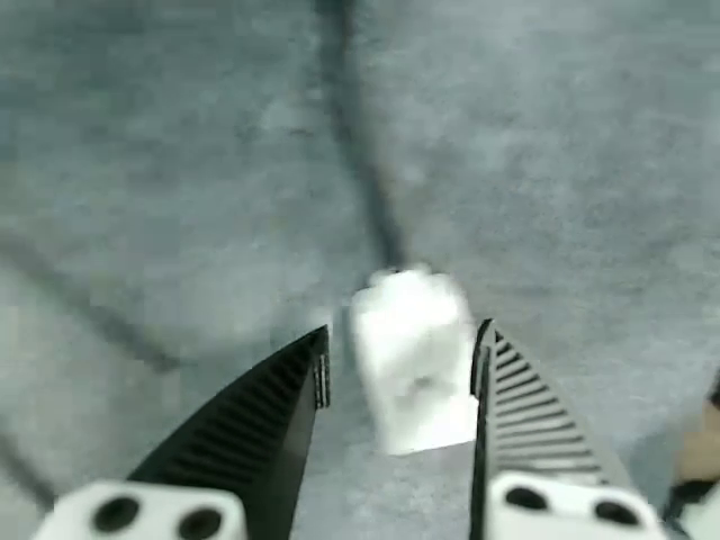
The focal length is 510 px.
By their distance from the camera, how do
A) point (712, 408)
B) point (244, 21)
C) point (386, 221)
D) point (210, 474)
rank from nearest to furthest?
point (210, 474) < point (244, 21) < point (386, 221) < point (712, 408)

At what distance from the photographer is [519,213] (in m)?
0.136

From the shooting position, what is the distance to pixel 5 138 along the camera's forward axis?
128mm

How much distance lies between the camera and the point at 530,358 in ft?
0.357

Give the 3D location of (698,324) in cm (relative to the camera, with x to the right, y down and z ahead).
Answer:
(10.0, 1.5, 15.1)

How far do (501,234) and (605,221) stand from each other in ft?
0.091

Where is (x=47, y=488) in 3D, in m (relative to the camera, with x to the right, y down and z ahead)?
(-0.113, 0.078, 0.184)

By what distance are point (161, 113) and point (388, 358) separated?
8.5 cm

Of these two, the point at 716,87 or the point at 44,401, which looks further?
the point at 44,401

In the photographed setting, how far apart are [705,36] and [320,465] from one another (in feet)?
0.539

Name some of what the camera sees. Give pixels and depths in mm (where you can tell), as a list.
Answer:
- black cord [360, 158]
- white block [411, 365]: 137 mm

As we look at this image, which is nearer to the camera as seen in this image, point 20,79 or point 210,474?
point 210,474

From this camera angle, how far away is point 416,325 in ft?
0.441

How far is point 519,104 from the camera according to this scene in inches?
4.88

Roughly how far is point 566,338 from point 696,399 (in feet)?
0.168

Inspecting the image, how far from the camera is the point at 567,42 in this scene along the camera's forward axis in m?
0.118

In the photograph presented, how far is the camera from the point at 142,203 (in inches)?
5.33

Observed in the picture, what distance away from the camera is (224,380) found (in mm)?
161
